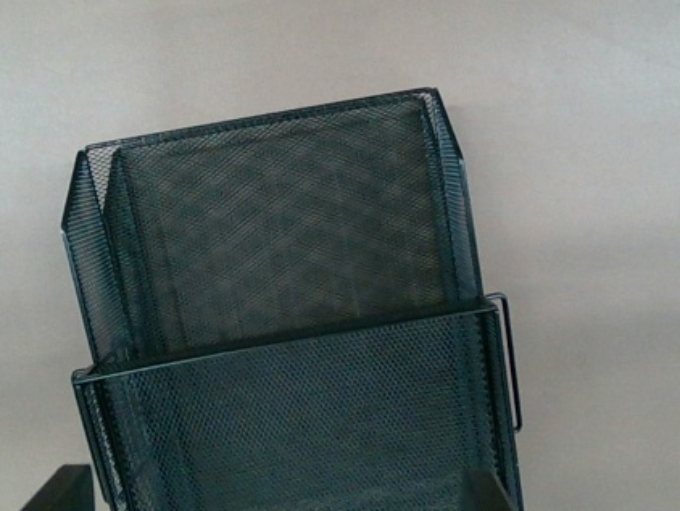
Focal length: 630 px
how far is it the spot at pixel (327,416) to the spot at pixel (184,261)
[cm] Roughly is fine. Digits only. 17
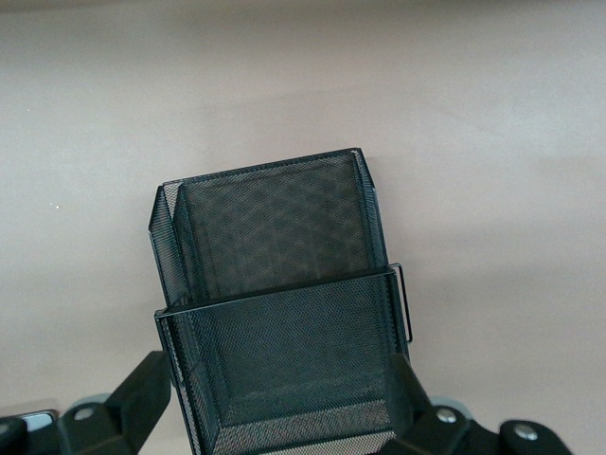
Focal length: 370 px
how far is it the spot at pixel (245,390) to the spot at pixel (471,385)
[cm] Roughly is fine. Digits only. 33
